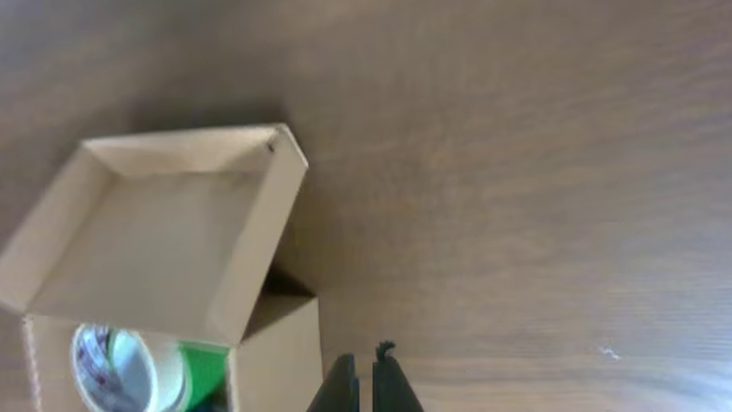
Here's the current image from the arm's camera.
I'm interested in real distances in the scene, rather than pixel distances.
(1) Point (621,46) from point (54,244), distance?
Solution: approx. 419 mm
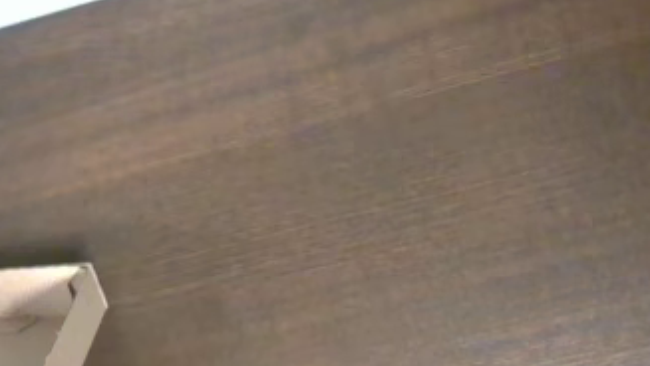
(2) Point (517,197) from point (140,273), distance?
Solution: approx. 275 mm
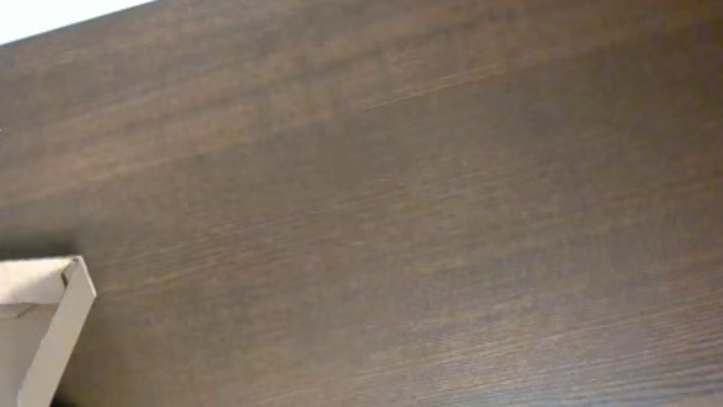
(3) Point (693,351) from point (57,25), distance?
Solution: approx. 579 mm
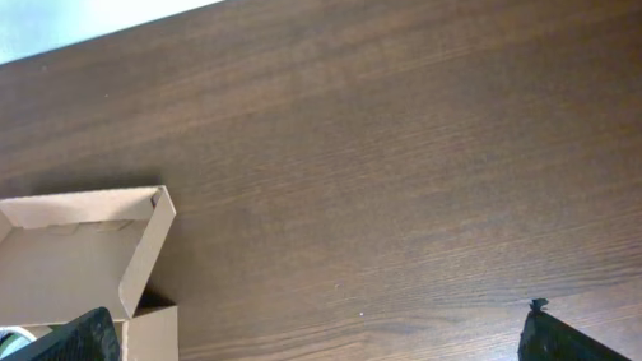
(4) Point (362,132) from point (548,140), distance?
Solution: approx. 199 mm
